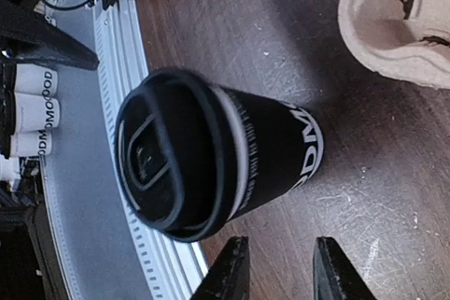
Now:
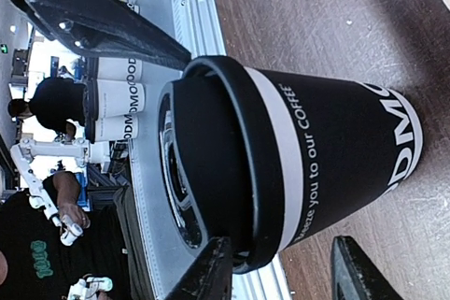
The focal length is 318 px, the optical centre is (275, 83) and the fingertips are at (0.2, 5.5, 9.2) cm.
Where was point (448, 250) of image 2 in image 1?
[355, 237]
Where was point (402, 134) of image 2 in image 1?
[308, 135]
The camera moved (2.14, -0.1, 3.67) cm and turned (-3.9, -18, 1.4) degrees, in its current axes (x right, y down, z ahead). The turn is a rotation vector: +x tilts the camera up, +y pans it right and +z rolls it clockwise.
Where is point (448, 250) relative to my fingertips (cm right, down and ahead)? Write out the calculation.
In image 1: (355, 237)
Lens distortion: too large to triangulate
Estimated depth ~ 13.9 cm
Right of the camera ~ 9.5 cm
Down from the camera ~ 9.1 cm
From the fingertips = (right, down, depth) - fingertips = (9.5, 9.1, 13.9) - (0.2, 5.5, 9.2) = (9.3, 3.6, 4.7) cm
Is that point where the fingertips would close? no
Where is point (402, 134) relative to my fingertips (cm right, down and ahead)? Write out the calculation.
In image 1: (308, 135)
Lens distortion: too large to triangulate
Estimated depth ~ 14.2 cm
Right of the camera ~ 6.1 cm
Down from the camera ~ 2.4 cm
From the fingertips = (right, down, depth) - fingertips = (6.1, 2.4, 14.2) - (0.2, 5.5, 9.2) = (5.9, -3.1, 5.0) cm
Is that point where the fingertips would close? no
